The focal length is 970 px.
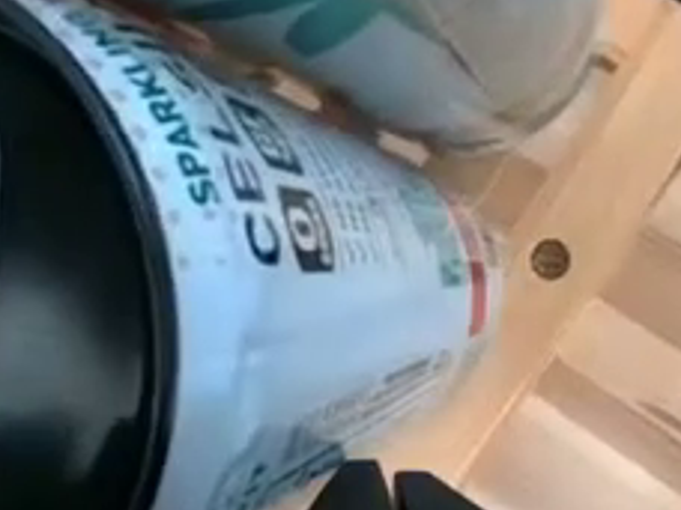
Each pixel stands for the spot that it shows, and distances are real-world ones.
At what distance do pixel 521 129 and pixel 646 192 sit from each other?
0.110 feet

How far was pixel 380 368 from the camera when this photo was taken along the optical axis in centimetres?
11.8

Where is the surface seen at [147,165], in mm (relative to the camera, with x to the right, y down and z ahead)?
(-15, -7, 74)

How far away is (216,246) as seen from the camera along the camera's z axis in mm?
80

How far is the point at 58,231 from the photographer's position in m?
0.077

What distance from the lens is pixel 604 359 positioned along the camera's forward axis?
14.31 inches

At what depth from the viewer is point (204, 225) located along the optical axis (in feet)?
0.260

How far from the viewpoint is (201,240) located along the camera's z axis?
78mm

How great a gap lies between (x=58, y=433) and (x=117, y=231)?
1.7 centimetres

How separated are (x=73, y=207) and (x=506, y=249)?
0.140 metres

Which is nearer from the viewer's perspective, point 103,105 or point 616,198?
point 103,105

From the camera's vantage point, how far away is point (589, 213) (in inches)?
8.03

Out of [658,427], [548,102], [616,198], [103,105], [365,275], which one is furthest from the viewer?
[658,427]

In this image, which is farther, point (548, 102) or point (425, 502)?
point (548, 102)

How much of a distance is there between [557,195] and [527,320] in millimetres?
27

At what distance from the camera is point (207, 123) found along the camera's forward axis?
85 mm

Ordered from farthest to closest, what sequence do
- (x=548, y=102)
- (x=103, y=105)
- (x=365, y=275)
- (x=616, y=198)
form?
(x=616, y=198) > (x=548, y=102) > (x=365, y=275) > (x=103, y=105)

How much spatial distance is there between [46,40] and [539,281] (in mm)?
148

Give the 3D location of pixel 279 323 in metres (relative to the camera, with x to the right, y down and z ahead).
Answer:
(-0.006, 0.006, 0.088)

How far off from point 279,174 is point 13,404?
0.109 feet

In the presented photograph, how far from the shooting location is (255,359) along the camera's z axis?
8.4cm

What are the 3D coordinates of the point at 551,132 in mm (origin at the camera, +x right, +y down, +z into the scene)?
(43, -25, 203)

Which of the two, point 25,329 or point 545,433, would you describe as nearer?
point 25,329
